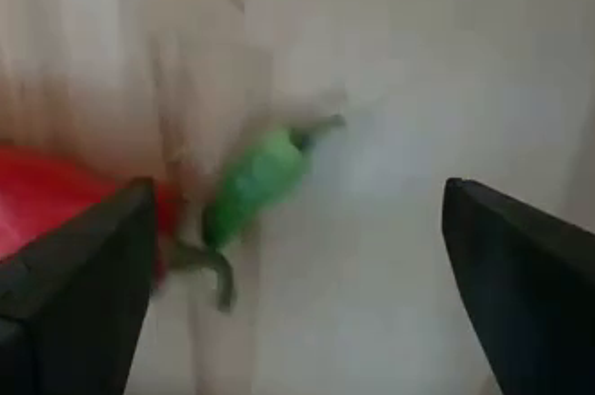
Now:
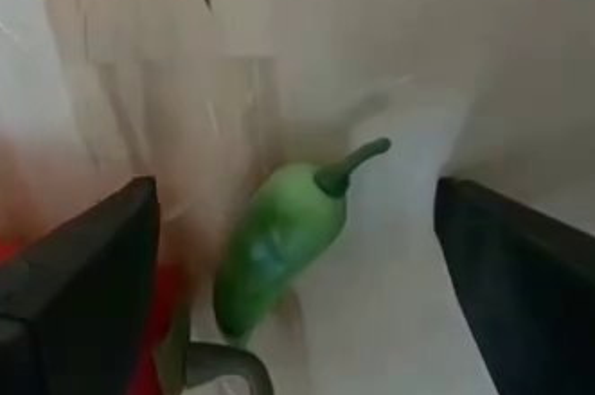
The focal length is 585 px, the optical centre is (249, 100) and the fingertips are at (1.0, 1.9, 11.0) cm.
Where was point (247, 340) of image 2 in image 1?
[220, 247]
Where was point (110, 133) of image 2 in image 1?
[145, 85]
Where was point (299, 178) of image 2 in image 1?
[278, 135]
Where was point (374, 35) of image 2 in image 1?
[345, 45]
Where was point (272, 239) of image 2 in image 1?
[252, 176]
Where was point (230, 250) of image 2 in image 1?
[220, 182]
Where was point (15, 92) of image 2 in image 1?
[80, 44]
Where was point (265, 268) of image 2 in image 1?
[243, 197]
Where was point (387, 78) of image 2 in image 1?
[348, 75]
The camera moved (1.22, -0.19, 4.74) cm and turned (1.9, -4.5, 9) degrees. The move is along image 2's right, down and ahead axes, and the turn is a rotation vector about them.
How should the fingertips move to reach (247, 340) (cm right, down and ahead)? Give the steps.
In image 1: (220, 247)
Lens distortion: small
Without the rotation = (220, 247) rotated by (-1.9, 4.5, -9) degrees = (291, 267)
Shift in y = 267 - 340 = -73 px
Pixels from centre = 267 - 100 = 167 px
Depth = (focal length * move down - pixels from centre * move ahead) / shift = (585 * (-0.19) - 167 * 4.74) / (-73) = (-111.15 - 791.58) / (-73) = -902.73 / (-73) = 12.4 cm
Right of the camera = (x - centre x) * depth / focal length = (247 - 249) * 12.4 / 585 = 0.0 cm
Down from the camera = (y - centre y) * depth / focal length = (340 - 100) * 12.4 / 585 = 5.1 cm
Offset = (right, down, depth) - fingertips = (0.0, 5.1, 12.4) - (1.0, 1.9, 11.0) = (-1.0, 3.2, 1.4) cm
Would closing now pinch that exact spot? no
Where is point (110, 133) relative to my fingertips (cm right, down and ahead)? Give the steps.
In image 1: (145, 85)
Lens distortion: small
Without the rotation = (145, 85) rotated by (-1.9, 4.5, -9) degrees = (192, 117)
Shift in x = 192 - 110 = 82 px
Pixels from centre = 192 - 249 = -57 px
Depth = (focal length * move right - pixels from centre * move ahead) / shift = (585 * 1.22 - (-57) * 4.74) / 82 = (713.7 - (-270.18)) / 82 = 983.88 / 82 = 12.0 cm
Right of the camera = (x - centre x) * depth / focal length = (110 - 249) * 12.0 / 585 = -2.9 cm
Down from the camera = (y - centre y) * depth / focal length = (133 - 100) * 12.0 / 585 = 0.7 cm
Offset = (right, down, depth) - fingertips = (-2.9, 0.7, 12.0) - (1.0, 1.9, 11.0) = (-3.9, -1.2, 1.0) cm
Would closing now pinch that exact spot? maybe
